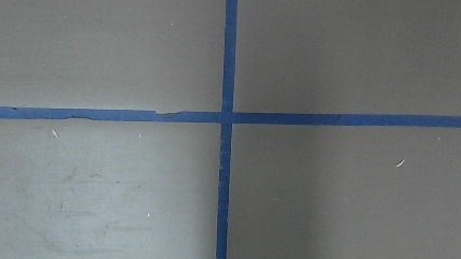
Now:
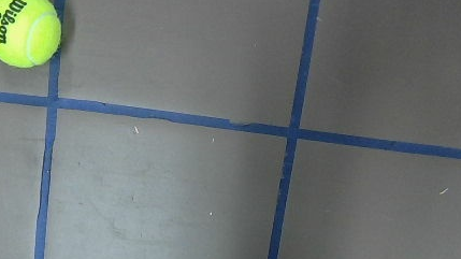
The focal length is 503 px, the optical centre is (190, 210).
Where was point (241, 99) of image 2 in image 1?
[164, 86]
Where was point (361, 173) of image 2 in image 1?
[307, 154]
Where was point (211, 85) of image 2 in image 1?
[129, 75]
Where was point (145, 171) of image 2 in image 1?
[71, 177]
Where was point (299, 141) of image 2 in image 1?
[234, 126]
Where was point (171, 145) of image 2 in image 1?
[95, 146]
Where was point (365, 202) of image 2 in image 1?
[315, 185]
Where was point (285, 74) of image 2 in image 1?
[210, 53]
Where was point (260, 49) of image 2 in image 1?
[178, 29]
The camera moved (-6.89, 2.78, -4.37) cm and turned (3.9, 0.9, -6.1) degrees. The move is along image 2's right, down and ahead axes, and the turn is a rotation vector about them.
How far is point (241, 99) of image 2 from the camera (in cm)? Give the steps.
In image 1: (164, 86)
Lens distortion: small
Without the rotation = (164, 86) rotated by (-3.9, -0.9, 6.1) degrees = (168, 119)
Parallax in x = 168 − 241 = -73 px
Pixels from centre = 168 − 190 = -22 px
Depth = (focal length × move right − pixels from centre × move ahead) ÷ parallax = (503 × (-6.89) − (-22) × (-4.37)) ÷ (-73) = (-3465.67 − 96.14) ÷ (-73) = -3561.81 ÷ (-73) = 48.8 cm
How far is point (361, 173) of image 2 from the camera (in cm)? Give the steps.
In image 1: (307, 154)
Lens distortion: small
Without the rotation = (307, 154) rotated by (-3.9, -0.9, 6.1) degrees = (302, 201)
Parallax in x = 302 − 361 = -59 px
Pixels from centre = 302 − 190 = 112 px
Depth = (focal length × move right − pixels from centre × move ahead) ÷ parallax = (503 × (-6.89) − 112 × (-4.37)) ÷ (-59) = (-3465.67 − (-489.44)) ÷ (-59) = -2976.23 ÷ (-59) = 50.4 cm
